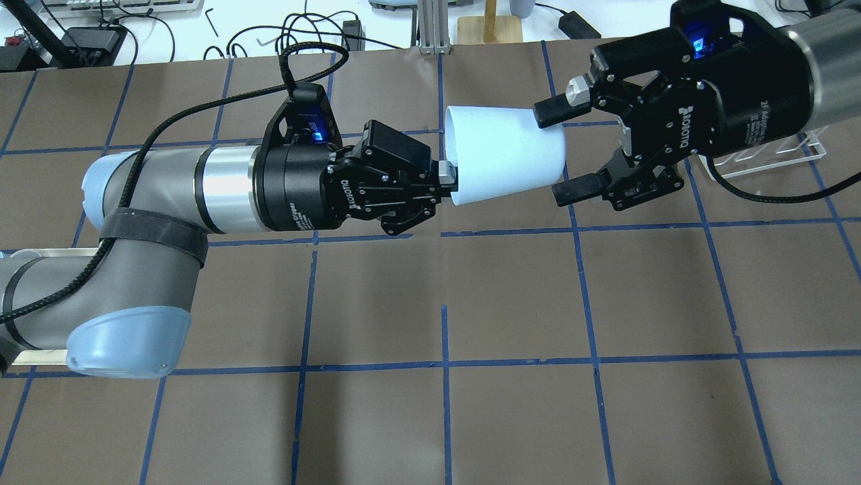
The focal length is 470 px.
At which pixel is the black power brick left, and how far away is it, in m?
(89, 39), 1.230 m
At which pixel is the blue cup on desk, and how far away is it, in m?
(520, 9), 1.181 m
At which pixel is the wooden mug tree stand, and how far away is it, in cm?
(491, 27), 116.1 cm
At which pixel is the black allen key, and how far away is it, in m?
(208, 19), 1.279 m
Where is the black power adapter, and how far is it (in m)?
(575, 27), 1.154 m
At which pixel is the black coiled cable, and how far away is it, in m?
(296, 23), 1.229 m
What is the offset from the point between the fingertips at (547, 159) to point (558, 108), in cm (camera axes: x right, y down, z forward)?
-0.3, -2.8, -4.7
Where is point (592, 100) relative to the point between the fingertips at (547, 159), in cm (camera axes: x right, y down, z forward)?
1.8, -3.2, -5.3
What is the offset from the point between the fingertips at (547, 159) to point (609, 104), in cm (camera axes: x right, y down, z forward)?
3.0, -2.9, -5.3
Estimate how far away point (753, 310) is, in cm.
79.6
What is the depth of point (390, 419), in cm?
75.1
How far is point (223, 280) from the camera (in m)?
0.87
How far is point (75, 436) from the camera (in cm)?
77.2
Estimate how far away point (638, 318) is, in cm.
79.9
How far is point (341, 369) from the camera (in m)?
0.79
